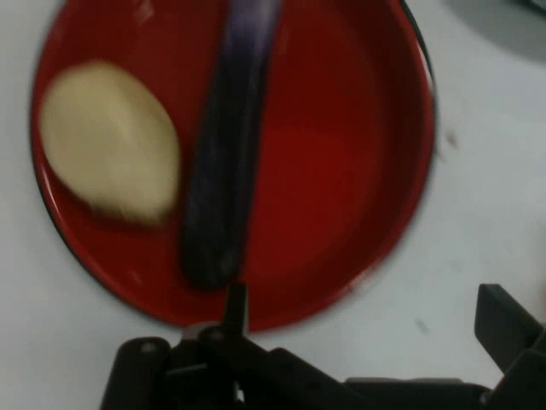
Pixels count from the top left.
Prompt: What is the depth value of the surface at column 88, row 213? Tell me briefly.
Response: Around 12.9 inches.

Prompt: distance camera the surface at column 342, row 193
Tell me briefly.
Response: Approximately 13.0 inches.

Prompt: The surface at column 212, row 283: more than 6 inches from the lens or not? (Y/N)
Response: Y

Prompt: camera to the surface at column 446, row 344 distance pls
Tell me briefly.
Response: About 13.2 inches.

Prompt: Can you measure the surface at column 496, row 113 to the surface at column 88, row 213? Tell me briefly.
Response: About 10.3 inches.

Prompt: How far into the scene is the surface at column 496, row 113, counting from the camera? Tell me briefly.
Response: Depth: 12.6 inches.

